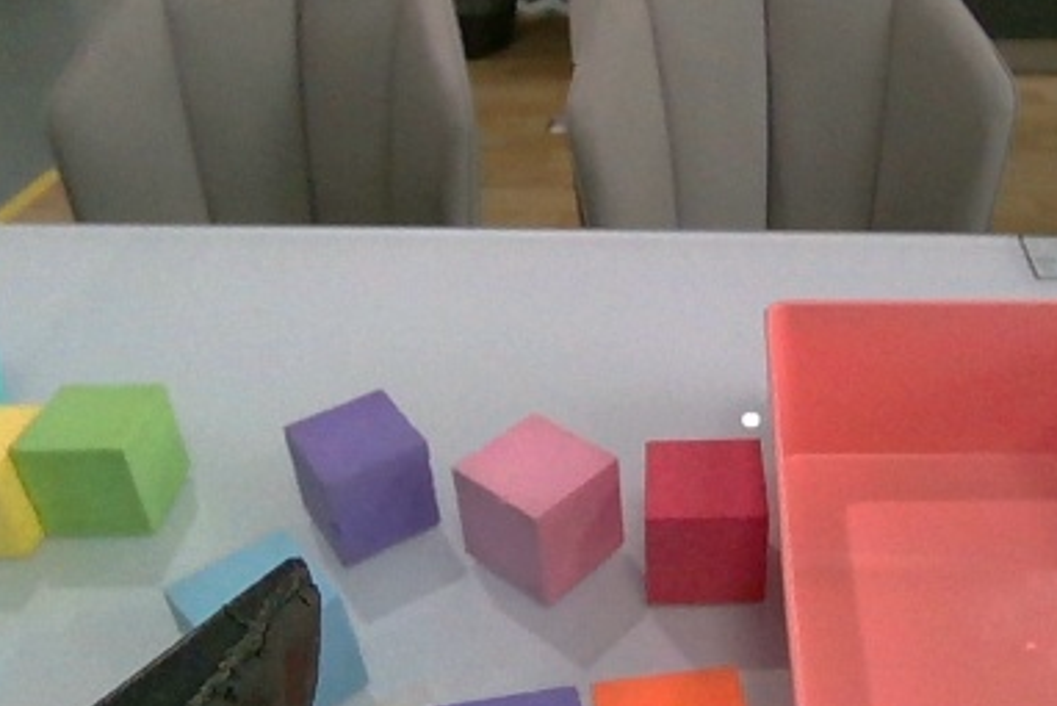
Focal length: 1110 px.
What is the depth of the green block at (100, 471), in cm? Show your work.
Physical size ~ 8.1 cm
Opposite edges: (100, 386), (100, 532)
Apparent size = 532 - 386 = 146 px
Depth = focal length * physical size / apparent size = 1110 * 8.1 / 146 = 61.6 cm
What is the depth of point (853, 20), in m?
1.05
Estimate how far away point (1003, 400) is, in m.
0.64
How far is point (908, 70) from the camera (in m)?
1.05
